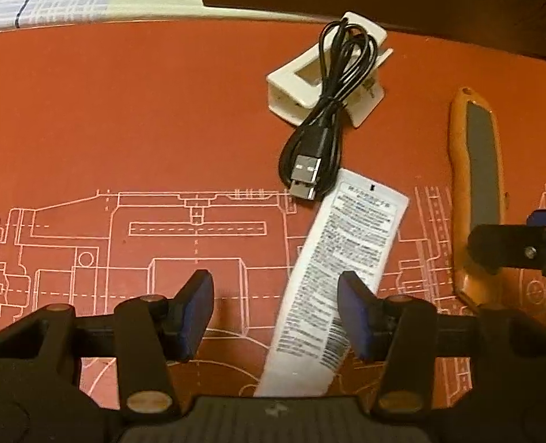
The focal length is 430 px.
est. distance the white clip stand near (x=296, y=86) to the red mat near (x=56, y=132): 143 mm
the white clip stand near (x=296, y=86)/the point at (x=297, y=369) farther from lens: the white clip stand near (x=296, y=86)
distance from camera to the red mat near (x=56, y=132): 228 mm
